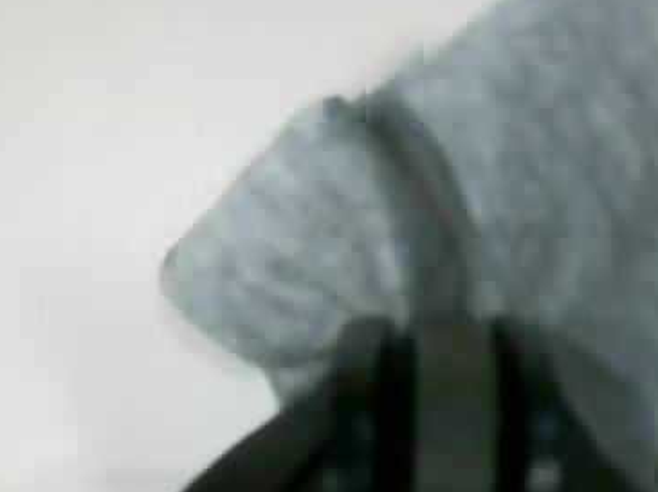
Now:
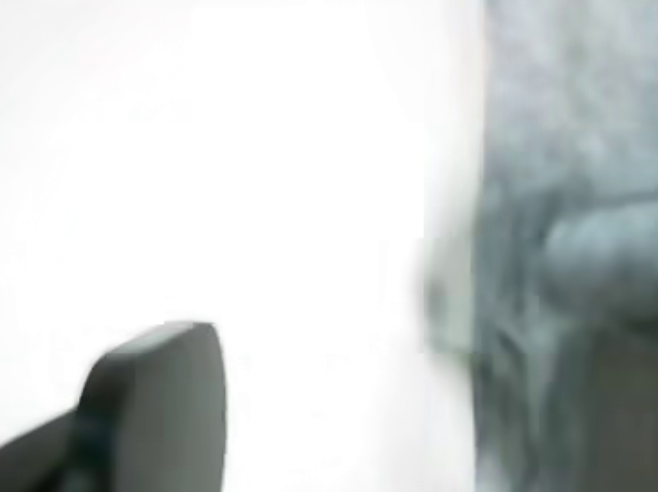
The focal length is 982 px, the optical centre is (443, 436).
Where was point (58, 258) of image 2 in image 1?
out of view
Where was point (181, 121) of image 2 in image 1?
out of view
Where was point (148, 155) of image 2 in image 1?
out of view
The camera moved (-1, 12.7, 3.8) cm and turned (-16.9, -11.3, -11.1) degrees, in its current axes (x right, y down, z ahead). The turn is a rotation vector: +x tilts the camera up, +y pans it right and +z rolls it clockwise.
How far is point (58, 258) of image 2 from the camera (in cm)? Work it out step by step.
Same point in image 1: out of view, so can't triangulate
Depth ≈ 16.6 cm
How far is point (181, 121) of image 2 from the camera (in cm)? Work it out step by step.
Same point in image 1: out of view, so can't triangulate
Depth ≈ 15.1 cm
